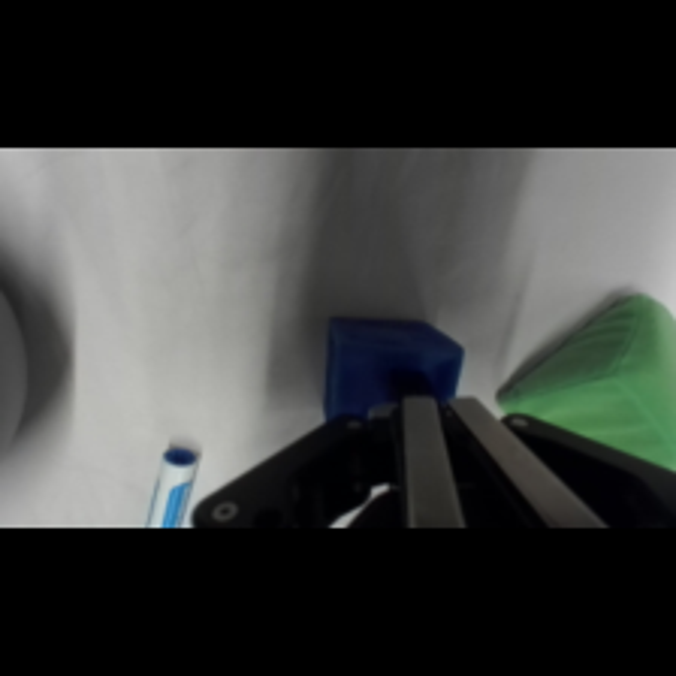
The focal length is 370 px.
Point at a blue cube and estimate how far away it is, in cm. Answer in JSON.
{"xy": [378, 360], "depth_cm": 15.4}
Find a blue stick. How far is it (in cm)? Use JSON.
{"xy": [176, 481], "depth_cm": 20.1}
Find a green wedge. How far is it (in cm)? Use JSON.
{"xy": [605, 378], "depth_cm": 18.1}
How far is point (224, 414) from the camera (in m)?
0.21
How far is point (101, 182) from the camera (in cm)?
17.9
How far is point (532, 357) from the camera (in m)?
0.21
